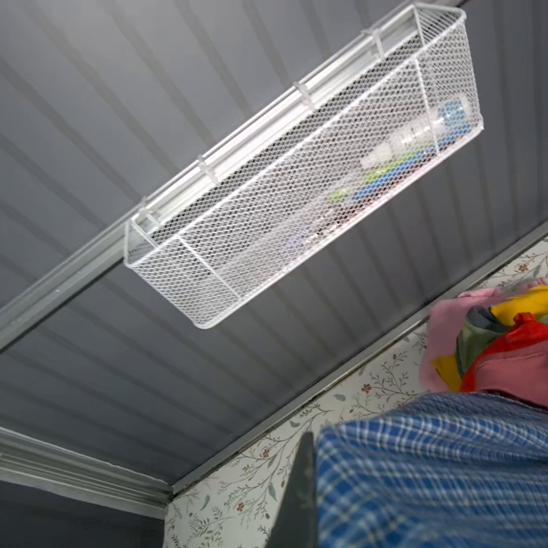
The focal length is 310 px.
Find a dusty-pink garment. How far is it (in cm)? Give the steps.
Position in the image: (448, 313)
Edge pixels: (420, 380), (479, 289)
Span in pixels = sqrt((479 - 420)^2 + (380 - 289)^2) = 108 px
Physical span ≈ 18.5 cm
Distance from the camera = focal length * physical span / span in pixels = 310 * 18.5 / 108 = 53.1 cm
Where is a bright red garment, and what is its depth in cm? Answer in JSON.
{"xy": [530, 332], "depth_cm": 36.6}
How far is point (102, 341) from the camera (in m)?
0.466
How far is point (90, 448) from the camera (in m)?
0.570
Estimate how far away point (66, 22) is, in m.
0.282
